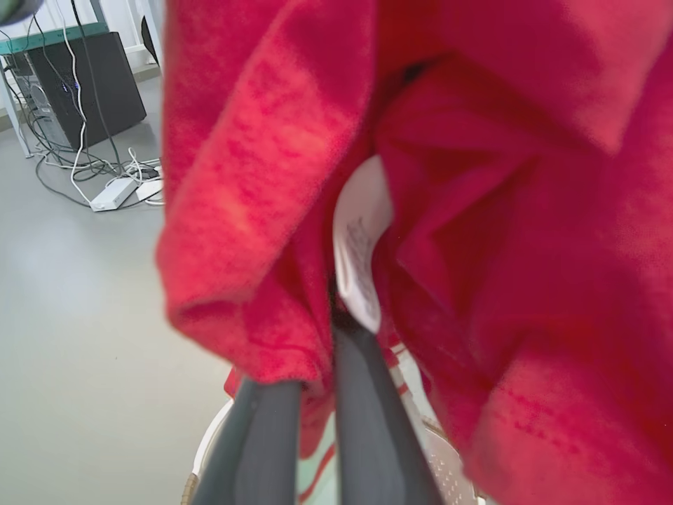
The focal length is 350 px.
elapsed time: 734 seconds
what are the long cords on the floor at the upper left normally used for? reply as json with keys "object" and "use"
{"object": "cables", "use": "carrying power or data between devices"}
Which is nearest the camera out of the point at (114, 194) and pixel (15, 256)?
pixel (15, 256)
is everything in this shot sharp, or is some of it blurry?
some of it is blurry, especially the gripper fingers near the bottom.
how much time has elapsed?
734 seconds
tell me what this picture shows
a gripper is holding up a bunched red cloth with a white tag over a basket, with a black box and tangled cables on the grey floor behind.
